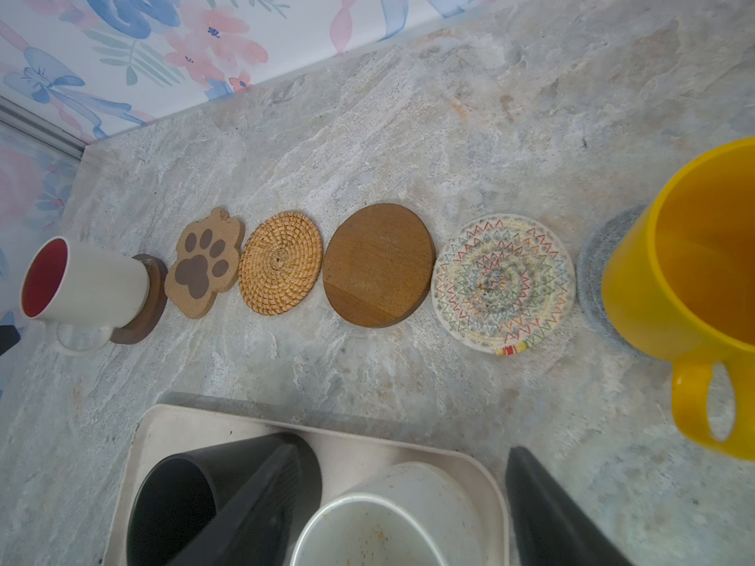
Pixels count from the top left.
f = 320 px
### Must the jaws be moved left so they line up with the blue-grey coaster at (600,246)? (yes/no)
no

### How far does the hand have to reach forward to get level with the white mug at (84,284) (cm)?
23.8 cm

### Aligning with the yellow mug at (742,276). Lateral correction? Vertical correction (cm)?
right 20.2 cm, then up 0.7 cm

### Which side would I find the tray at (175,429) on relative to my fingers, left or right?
left

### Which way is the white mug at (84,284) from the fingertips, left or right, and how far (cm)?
left 32.6 cm

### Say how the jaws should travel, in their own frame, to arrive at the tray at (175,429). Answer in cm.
left 23.2 cm, then down 19.1 cm, then forward 17.4 cm

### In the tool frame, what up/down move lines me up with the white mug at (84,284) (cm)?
down 6.2 cm

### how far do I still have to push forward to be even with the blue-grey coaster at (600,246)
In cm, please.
15.0 cm

